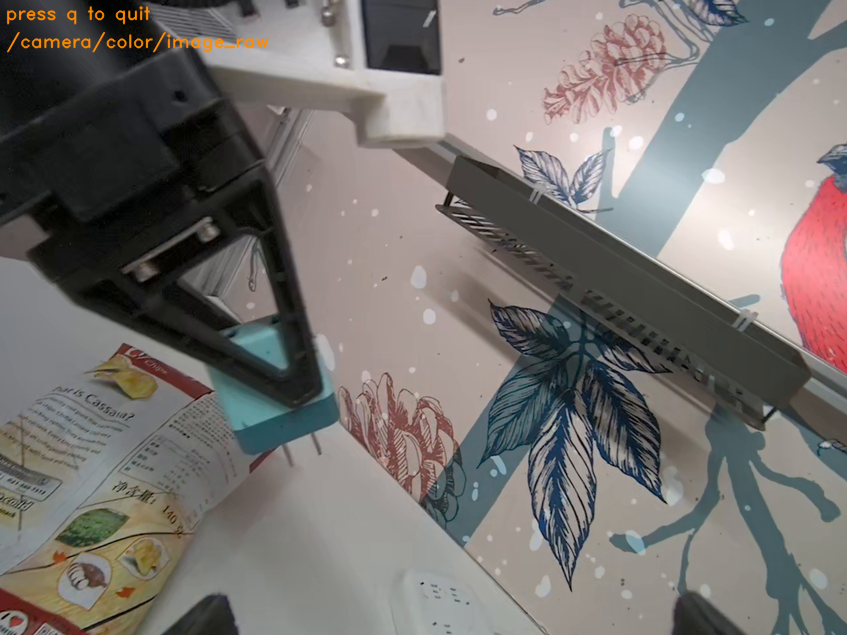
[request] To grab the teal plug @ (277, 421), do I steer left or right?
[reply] left
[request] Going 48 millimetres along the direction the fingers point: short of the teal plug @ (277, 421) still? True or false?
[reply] true
